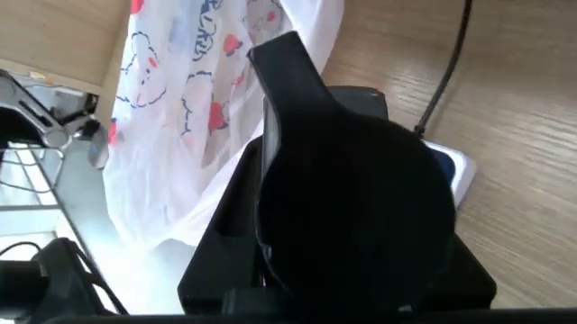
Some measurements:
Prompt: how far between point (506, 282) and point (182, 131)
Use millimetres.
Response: 332mm

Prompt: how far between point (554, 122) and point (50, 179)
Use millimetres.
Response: 3158mm

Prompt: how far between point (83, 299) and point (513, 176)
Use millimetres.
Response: 559mm

